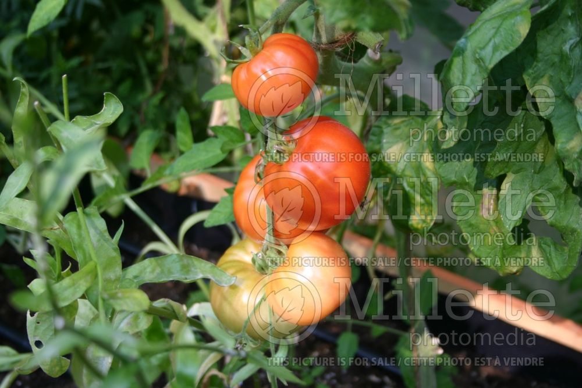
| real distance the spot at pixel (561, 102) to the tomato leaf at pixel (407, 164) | 13.1 cm. |
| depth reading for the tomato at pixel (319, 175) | 53.1 cm. |
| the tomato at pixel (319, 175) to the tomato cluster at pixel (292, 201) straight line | 2.4 cm. |
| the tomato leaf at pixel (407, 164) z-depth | 62.4 cm. |
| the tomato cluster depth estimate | 53.4 cm. |
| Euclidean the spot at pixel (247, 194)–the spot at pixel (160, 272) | 9.0 cm. |
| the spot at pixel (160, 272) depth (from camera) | 52.6 cm. |
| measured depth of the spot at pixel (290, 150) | 53.7 cm. |
